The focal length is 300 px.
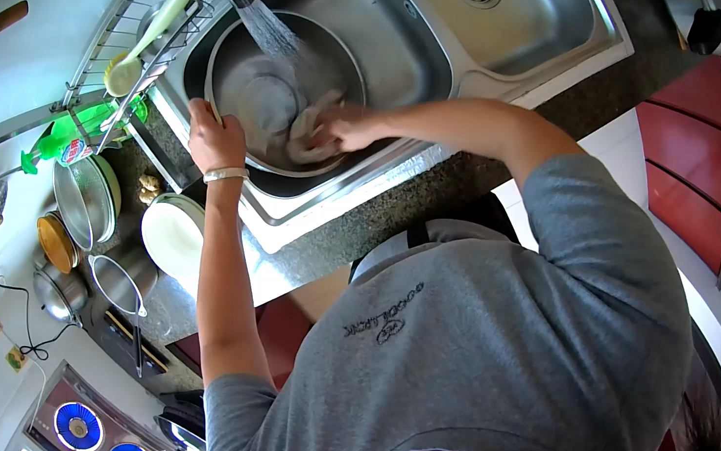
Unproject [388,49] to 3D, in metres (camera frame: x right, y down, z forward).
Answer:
(0.061, -0.339, 0.508)

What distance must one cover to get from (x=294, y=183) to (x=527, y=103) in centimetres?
41.3

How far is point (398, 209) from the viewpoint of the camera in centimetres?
49.9

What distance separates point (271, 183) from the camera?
1.644ft

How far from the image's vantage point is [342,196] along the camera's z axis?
49.6 centimetres

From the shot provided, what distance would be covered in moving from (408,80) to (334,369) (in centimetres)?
53.0

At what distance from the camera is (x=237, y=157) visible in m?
0.342

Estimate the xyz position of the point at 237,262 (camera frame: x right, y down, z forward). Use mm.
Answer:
(-148, 45, 340)

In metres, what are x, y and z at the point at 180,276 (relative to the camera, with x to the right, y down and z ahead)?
(-0.367, 0.103, 0.530)

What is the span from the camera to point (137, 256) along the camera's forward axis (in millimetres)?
579

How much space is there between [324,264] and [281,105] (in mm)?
321

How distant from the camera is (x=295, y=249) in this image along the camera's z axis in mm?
555

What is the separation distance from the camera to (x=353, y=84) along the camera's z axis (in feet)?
1.791

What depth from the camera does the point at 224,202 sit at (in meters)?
0.329

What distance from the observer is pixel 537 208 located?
222mm

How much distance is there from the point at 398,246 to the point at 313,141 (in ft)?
0.797

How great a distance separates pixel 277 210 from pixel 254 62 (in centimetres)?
29.0
